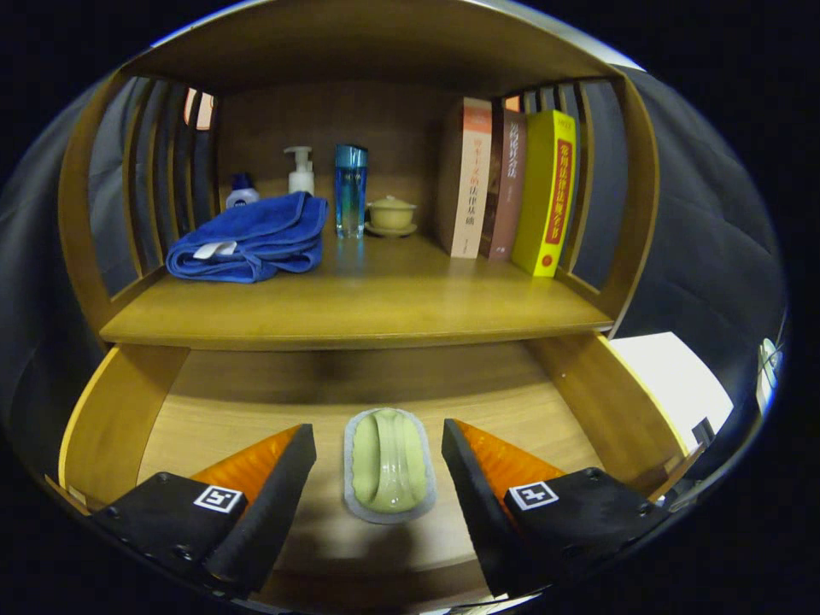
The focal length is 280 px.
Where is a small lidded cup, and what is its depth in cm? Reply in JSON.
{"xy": [390, 214], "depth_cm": 41.8}
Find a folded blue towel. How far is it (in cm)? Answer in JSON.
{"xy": [248, 240], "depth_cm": 27.2}
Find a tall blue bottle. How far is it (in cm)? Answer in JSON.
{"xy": [350, 189], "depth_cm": 41.3}
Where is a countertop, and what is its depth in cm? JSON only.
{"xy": [368, 308], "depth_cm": 24.0}
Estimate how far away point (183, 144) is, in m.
0.26
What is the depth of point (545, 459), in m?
0.22
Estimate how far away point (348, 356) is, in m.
0.36
